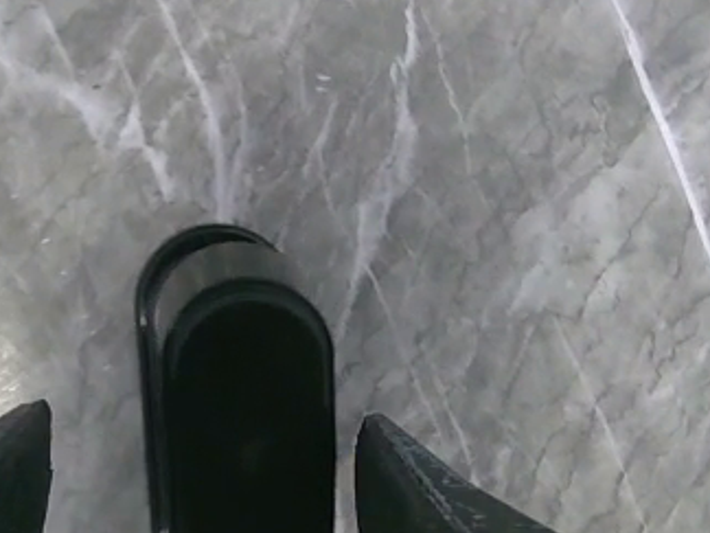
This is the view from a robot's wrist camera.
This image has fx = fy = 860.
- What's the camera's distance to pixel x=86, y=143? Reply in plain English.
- Around 7.4 in.
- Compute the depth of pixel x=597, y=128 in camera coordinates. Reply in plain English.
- Somewhere near 8.5 in.
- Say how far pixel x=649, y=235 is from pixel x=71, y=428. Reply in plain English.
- Close to 5.7 in.
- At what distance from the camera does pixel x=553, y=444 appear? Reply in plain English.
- Approximately 8.4 in.
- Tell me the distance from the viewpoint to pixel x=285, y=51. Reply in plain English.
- 7.8 in, roughly.
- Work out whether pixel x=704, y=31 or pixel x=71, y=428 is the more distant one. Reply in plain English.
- Pixel x=704, y=31 is more distant.
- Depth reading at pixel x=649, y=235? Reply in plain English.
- 8.6 in, roughly.
